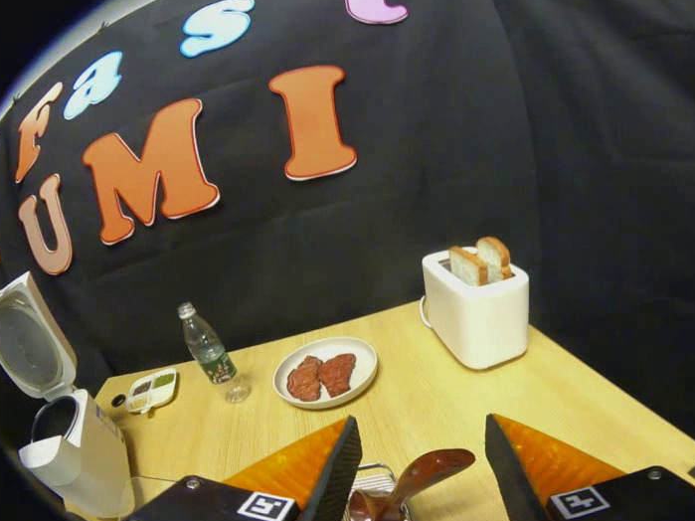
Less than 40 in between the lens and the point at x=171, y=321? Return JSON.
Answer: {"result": true}
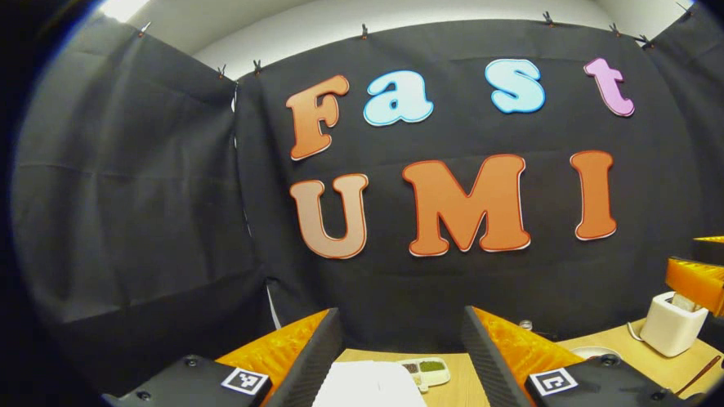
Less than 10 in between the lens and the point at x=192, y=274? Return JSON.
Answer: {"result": false}
